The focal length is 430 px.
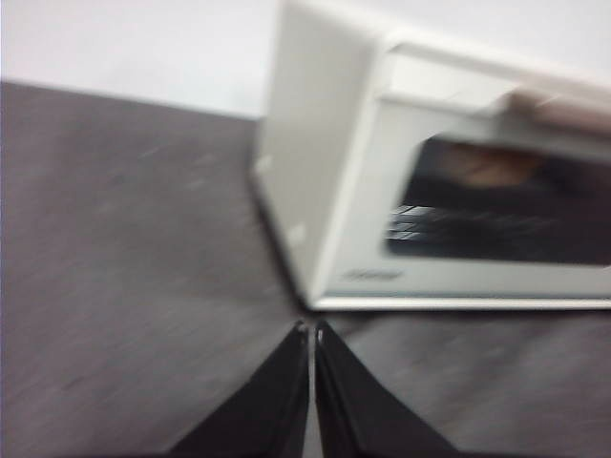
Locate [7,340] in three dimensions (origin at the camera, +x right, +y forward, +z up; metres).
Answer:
(-0.173, 0.246, -0.063)

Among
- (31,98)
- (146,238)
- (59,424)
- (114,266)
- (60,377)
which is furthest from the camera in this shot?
(31,98)

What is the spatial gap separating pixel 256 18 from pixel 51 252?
18.22 inches

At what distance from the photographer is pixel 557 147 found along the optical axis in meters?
0.269

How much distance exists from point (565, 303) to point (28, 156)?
1.699ft

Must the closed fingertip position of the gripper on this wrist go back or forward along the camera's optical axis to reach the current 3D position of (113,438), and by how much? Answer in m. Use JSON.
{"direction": "forward", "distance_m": 0.081}

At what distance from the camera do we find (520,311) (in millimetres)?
402

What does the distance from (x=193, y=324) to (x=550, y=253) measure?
0.891 feet

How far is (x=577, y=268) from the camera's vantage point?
0.356 metres

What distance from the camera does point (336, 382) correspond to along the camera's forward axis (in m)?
0.084

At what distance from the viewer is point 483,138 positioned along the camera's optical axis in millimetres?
253

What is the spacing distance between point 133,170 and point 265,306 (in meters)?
0.237

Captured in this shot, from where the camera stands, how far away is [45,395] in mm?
224

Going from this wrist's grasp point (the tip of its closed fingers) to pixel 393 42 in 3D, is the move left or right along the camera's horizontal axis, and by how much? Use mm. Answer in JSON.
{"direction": "right", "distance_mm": 39}

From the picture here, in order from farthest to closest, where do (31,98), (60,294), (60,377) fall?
(31,98) → (60,294) → (60,377)

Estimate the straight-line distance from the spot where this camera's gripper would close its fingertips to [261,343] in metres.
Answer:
0.168

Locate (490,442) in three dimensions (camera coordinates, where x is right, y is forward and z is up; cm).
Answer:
(10.9, 26.7, -13.1)

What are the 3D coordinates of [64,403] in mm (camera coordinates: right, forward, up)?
(-127, 223, -89)

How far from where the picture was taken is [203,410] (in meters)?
0.238

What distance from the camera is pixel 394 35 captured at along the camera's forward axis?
0.209 meters

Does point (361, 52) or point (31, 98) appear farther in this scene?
point (31, 98)

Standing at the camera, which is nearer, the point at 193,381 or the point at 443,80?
the point at 443,80

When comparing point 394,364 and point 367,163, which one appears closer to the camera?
point 367,163

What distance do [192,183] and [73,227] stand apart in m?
0.139

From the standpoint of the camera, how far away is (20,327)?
25.6 centimetres

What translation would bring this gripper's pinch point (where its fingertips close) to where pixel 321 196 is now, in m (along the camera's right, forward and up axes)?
(0.005, 0.140, 0.048)

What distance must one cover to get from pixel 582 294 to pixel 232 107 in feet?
1.785
